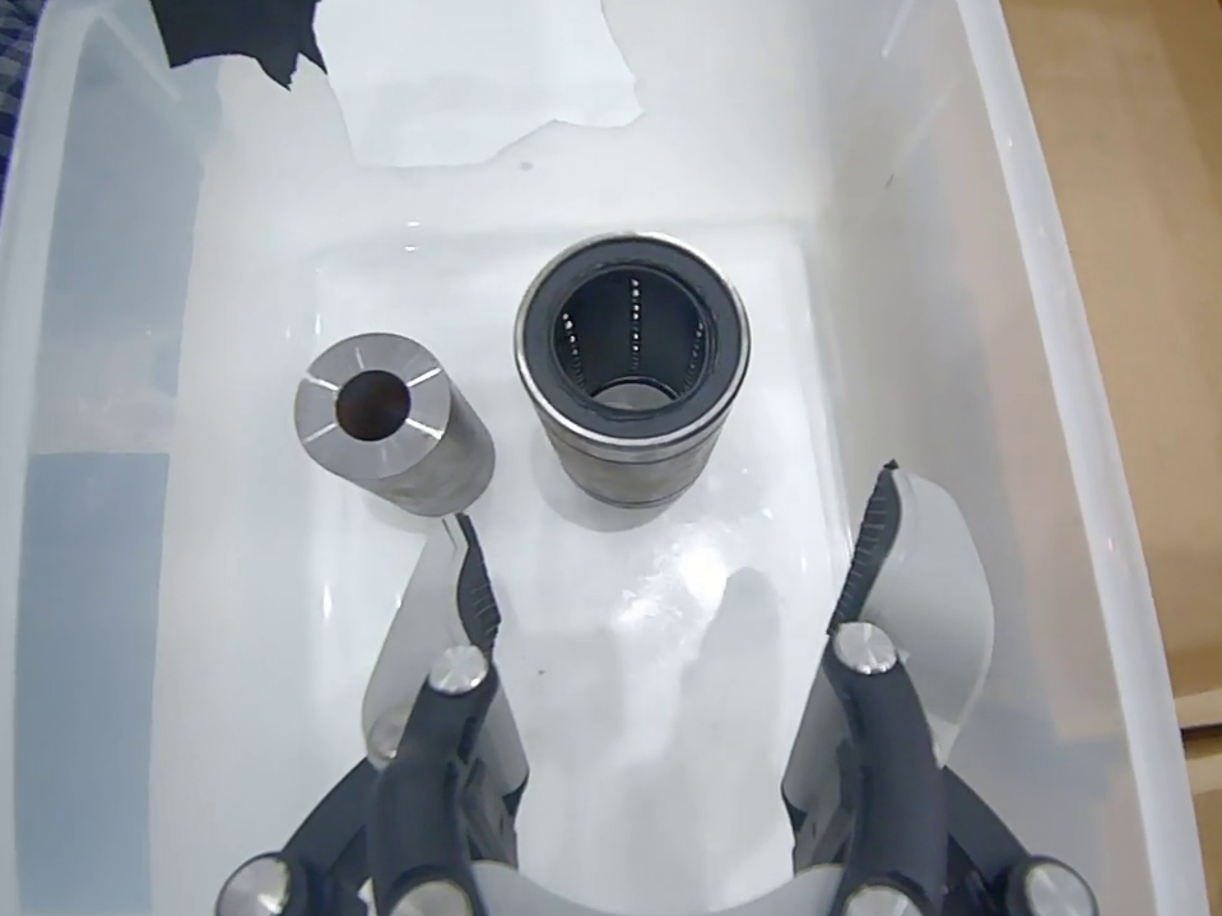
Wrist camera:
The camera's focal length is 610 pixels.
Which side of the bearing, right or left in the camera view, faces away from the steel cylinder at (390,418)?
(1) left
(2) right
(2)
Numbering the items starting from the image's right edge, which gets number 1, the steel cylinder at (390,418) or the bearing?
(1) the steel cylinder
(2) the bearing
(2)
